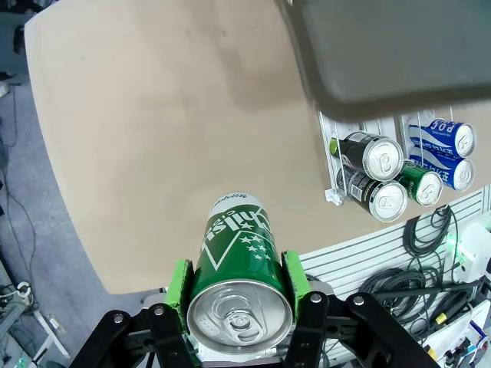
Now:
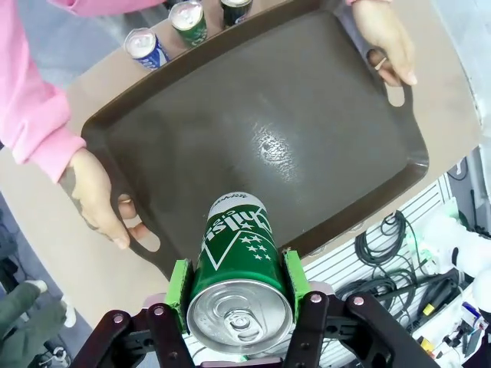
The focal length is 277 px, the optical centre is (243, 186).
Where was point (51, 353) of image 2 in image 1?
[15, 287]
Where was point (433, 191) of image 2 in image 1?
[478, 197]
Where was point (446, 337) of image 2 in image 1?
[449, 352]
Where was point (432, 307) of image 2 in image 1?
[445, 317]
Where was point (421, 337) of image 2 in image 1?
[428, 346]
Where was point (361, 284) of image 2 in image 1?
[398, 273]
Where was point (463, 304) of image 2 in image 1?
[470, 322]
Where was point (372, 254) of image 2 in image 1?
[416, 243]
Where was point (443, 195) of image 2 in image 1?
[484, 205]
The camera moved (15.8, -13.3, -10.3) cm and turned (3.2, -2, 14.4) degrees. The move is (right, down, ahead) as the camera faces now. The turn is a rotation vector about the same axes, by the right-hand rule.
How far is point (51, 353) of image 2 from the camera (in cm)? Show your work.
In image 1: (15, 287)
Lens distortion: too large to triangulate
Depth by eye: about 150.9 cm
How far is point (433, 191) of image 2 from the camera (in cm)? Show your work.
In image 1: (478, 197)
Lens distortion: too large to triangulate
Depth by eye: about 73.6 cm
